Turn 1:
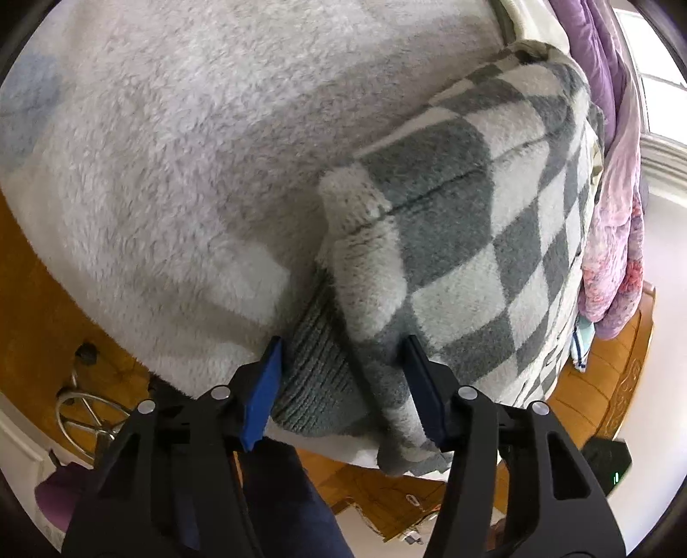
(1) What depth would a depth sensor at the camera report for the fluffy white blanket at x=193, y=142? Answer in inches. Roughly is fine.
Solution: 3 inches
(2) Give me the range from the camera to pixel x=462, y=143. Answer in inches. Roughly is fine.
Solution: 3 inches
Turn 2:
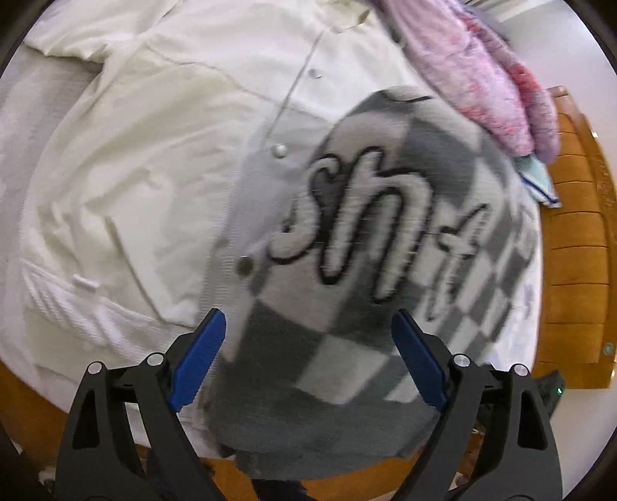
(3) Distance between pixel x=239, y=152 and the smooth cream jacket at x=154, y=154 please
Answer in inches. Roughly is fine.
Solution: 3 inches
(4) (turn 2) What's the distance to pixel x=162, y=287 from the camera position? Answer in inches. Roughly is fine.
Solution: 6 inches
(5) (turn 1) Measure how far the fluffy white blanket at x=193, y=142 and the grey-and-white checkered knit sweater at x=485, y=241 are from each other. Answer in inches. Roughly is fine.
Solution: 5 inches
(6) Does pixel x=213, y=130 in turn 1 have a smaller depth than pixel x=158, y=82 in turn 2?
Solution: yes
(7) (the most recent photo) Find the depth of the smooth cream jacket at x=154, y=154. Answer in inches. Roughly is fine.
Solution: 5 inches
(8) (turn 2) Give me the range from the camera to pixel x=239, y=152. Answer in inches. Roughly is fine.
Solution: 7 inches
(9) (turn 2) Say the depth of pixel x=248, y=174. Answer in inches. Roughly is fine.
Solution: 7 inches
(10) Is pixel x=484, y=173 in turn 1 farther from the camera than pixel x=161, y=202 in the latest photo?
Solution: no
